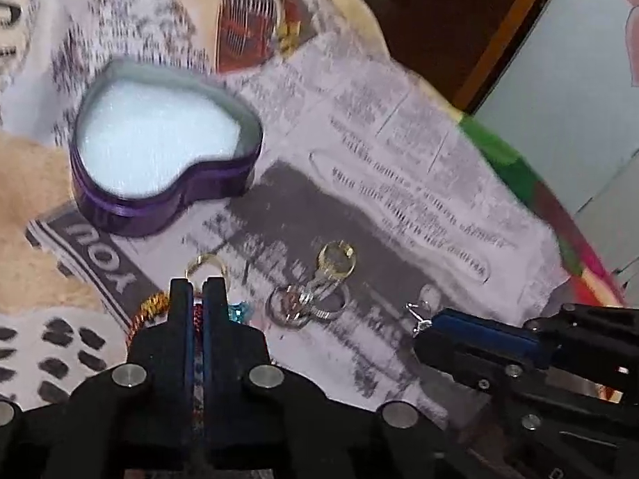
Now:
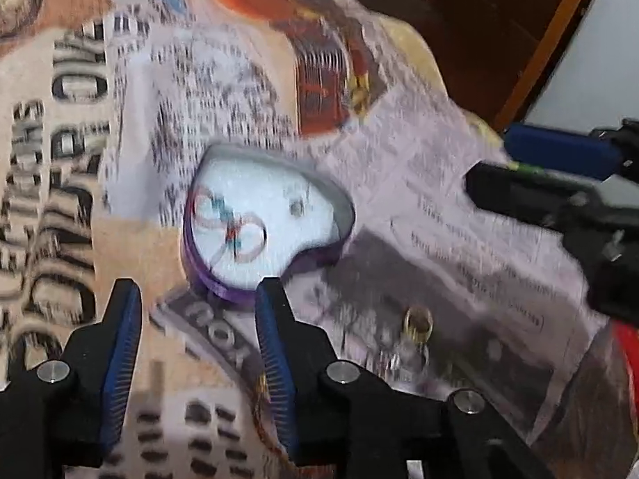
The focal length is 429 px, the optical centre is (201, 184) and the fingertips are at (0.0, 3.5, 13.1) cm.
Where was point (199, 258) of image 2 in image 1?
[84, 172]
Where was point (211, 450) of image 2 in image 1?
[67, 375]
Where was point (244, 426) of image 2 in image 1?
[113, 354]
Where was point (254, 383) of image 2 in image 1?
[134, 311]
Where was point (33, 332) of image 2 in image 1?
out of view
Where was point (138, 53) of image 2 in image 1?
out of view
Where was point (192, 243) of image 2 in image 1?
[78, 157]
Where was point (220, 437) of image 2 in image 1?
[80, 362]
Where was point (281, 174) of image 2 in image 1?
[185, 93]
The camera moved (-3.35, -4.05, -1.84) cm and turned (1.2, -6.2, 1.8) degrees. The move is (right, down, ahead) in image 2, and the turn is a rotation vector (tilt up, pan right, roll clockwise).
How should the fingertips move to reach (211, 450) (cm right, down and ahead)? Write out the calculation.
In image 1: (67, 375)
Lens distortion: too large to triangulate
Estimated depth ≈ 15.3 cm
Right of the camera ≈ 0.4 cm
Down from the camera ≈ 11.0 cm
Offset = (right, down, depth) − fingertips = (0.4, 11.0, 15.3) − (0.0, 3.5, 13.1) = (0.4, 7.5, 2.2) cm
Is that point where the fingertips would close? no
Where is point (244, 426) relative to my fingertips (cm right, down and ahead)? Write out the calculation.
In image 1: (113, 354)
Lens distortion: too large to triangulate
Estimated depth ≈ 16.8 cm
Right of the camera ≈ 1.9 cm
Down from the camera ≈ 10.7 cm
Offset = (right, down, depth) − fingertips = (1.9, 10.7, 16.8) − (0.0, 3.5, 13.1) = (1.9, 7.2, 3.7) cm
Is that point where the fingertips would close? no
